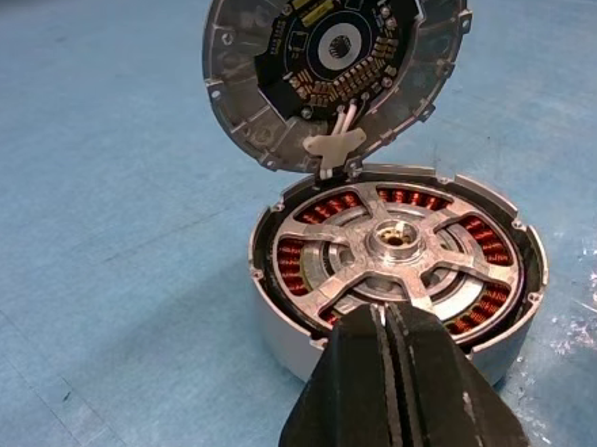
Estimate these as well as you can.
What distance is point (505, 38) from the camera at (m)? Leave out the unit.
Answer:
0.383
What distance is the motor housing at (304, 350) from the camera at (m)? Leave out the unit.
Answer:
0.146
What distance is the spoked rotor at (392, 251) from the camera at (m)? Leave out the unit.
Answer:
0.162
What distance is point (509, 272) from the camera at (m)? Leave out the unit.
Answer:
0.161
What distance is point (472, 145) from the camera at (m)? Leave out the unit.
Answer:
0.273
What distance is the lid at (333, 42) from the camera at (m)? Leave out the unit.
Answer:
0.173
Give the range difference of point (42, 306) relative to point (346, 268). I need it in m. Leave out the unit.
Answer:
0.037
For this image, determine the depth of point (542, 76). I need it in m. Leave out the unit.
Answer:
0.335
